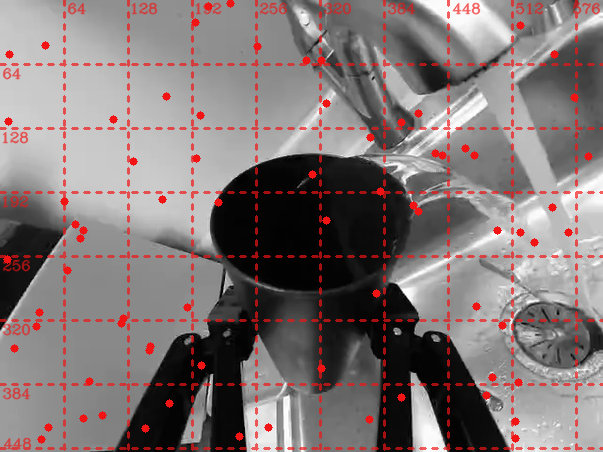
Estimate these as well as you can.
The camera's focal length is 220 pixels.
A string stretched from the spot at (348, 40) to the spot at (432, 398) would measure 23.3 cm.
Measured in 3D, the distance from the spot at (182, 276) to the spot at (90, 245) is 16.2 cm.
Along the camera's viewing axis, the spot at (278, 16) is 29.3 cm out.
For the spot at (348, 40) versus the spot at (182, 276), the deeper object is the spot at (182, 276).
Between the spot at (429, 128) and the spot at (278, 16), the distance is 24.8 cm.
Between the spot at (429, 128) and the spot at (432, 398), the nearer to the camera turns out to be the spot at (432, 398).
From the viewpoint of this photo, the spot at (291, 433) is 27.5 cm away.
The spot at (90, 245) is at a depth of 39.9 cm.
